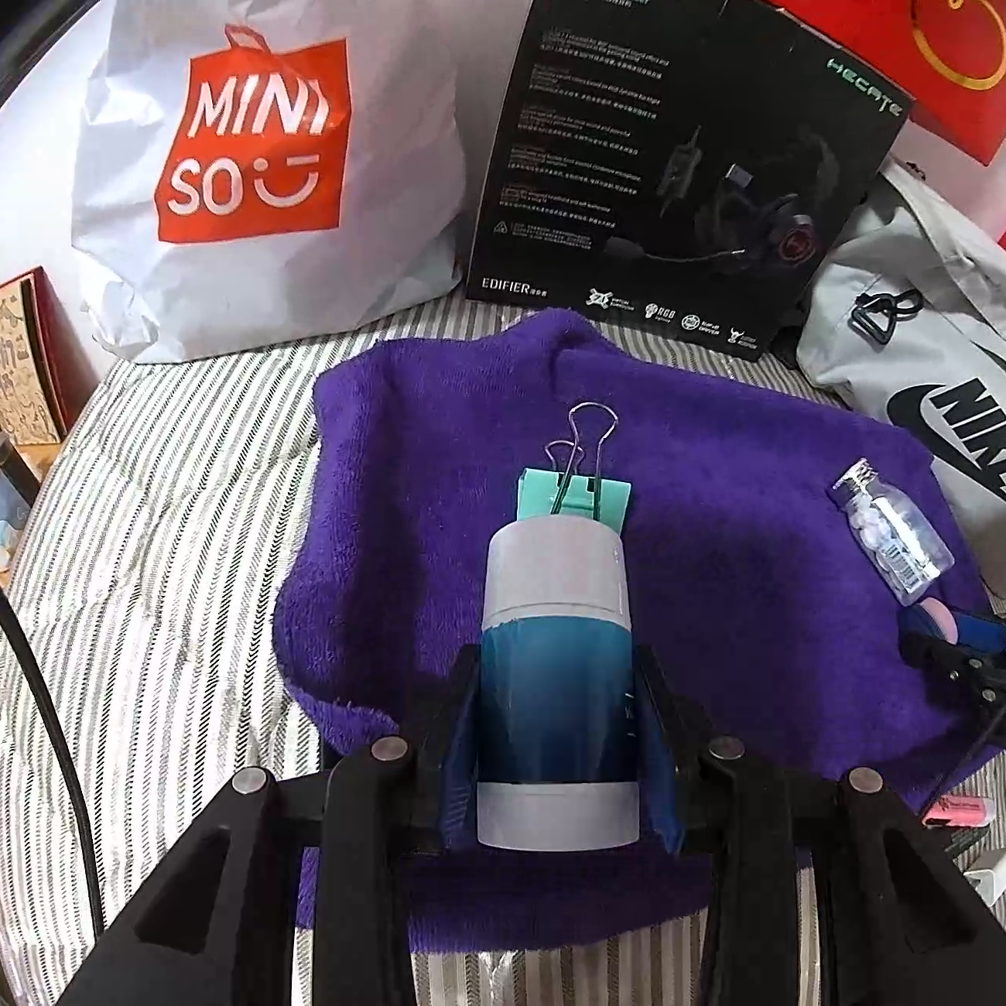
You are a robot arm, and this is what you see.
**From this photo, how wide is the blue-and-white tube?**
~3.2 centimetres

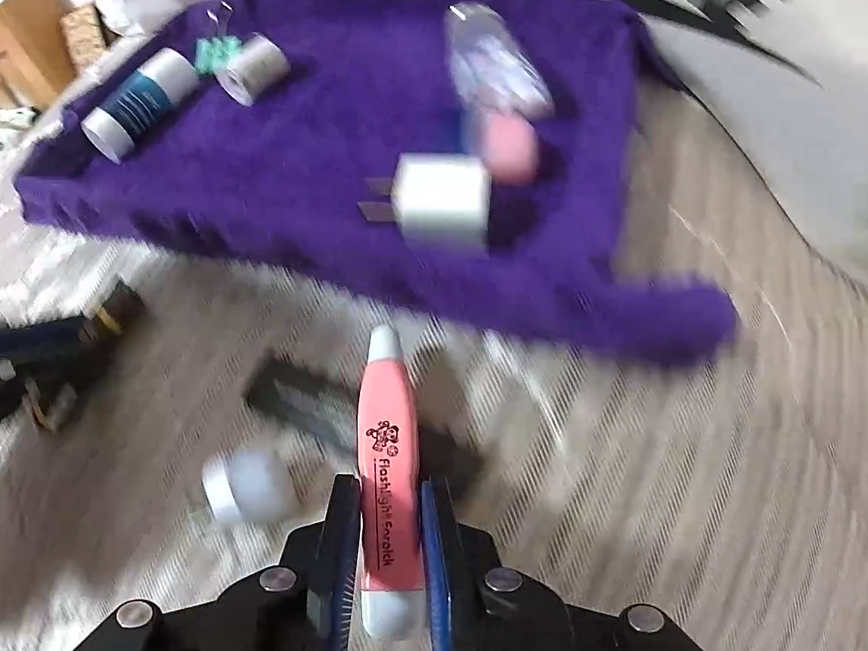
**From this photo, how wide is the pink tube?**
~1.4 centimetres

